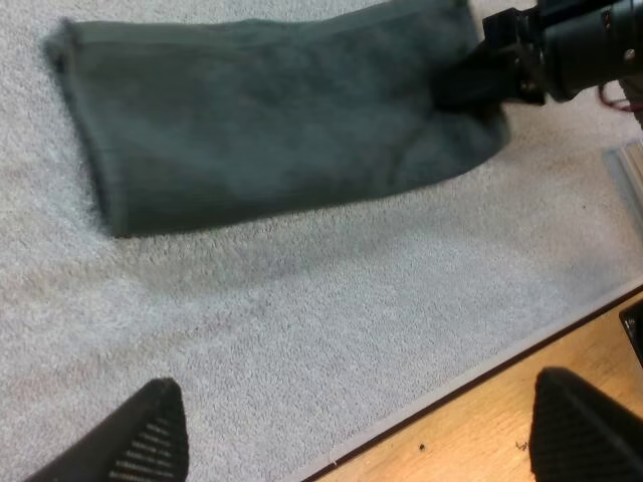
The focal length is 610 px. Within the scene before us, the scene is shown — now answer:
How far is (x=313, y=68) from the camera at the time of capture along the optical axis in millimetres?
427

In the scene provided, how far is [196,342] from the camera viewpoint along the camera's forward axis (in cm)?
33.4

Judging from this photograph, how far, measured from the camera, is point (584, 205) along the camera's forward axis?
54.2 centimetres

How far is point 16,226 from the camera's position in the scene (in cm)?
30.7

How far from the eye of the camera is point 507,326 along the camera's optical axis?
0.454 metres

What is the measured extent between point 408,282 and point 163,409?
33.8cm

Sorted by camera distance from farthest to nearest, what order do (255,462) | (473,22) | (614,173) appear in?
1. (614,173)
2. (473,22)
3. (255,462)

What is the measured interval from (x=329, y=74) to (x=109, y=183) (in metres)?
0.177

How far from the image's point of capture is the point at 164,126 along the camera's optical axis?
1.190ft

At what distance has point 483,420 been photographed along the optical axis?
1.361 feet

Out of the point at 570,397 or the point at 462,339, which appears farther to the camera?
the point at 462,339

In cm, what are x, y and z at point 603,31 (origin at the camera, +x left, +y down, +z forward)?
(-15.4, -12.6, 35.3)

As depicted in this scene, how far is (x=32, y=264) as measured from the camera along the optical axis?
305mm

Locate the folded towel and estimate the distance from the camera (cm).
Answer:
[272, 111], 40.0 cm

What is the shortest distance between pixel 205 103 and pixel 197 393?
176mm

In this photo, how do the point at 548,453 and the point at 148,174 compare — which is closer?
the point at 548,453

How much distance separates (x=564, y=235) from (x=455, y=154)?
12.8cm

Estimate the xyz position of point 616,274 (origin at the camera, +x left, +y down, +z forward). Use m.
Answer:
(-0.245, 0.020, 0.537)
